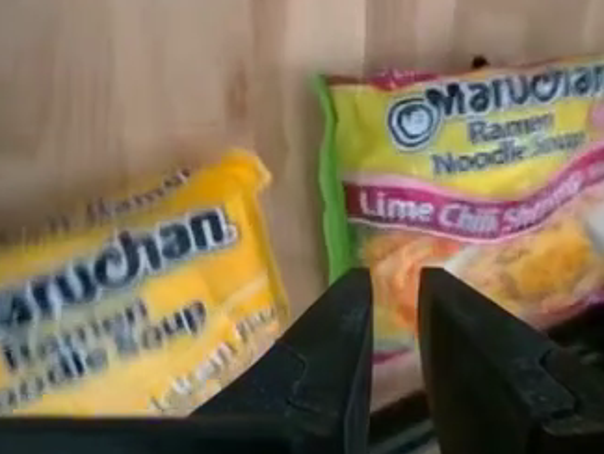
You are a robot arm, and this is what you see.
**Question:** If you guide a person facing the camera toward the yellow Maruchan packet located at (114, 313) by clock directions, with 12 straight ahead, is it closer to 3 o'clock or 9 o'clock?
**Answer:** 3 o'clock

**Question:** If the camera image were flipped horizontally, on which side of the chili shrimp packet located at (491, 162) would the yellow Maruchan packet located at (114, 313) appear, left or right?
**Answer:** right

**Question:** If y counts upward from the bottom of the image, does min(y of the yellow Maruchan packet located at (114, 313), y of the chili shrimp packet located at (491, 162)) equal the y of the yellow Maruchan packet located at (114, 313)?
**Answer:** yes

